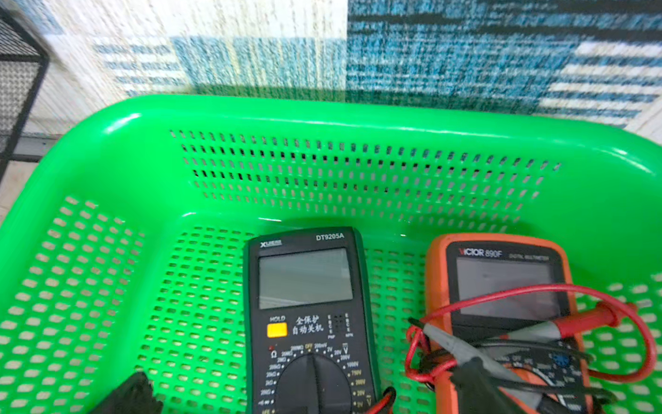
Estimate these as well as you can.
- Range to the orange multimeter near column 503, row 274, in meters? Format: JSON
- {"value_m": 0.203}
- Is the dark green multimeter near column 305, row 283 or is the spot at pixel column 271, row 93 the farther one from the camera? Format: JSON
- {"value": "spot at pixel column 271, row 93"}
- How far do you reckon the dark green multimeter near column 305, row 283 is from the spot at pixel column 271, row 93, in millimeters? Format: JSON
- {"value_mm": 147}
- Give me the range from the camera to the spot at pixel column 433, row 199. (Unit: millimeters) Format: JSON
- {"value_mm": 229}
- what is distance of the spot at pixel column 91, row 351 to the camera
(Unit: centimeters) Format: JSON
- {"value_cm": 20.8}
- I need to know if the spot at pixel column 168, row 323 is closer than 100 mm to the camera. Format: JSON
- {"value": false}
